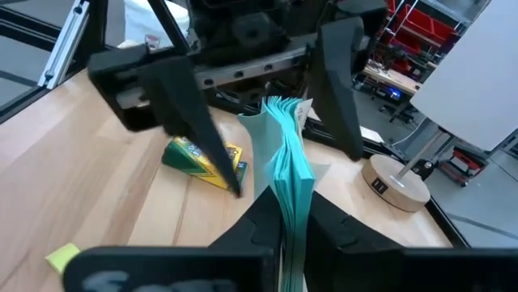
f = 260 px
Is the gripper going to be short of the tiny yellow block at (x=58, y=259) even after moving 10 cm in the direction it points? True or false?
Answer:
False.
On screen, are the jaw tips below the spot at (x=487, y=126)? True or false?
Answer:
True.
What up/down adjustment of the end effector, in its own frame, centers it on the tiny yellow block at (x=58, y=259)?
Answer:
11.1 cm down.
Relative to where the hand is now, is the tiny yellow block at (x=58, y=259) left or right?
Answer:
left
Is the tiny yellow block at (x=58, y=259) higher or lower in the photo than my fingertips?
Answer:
Lower.
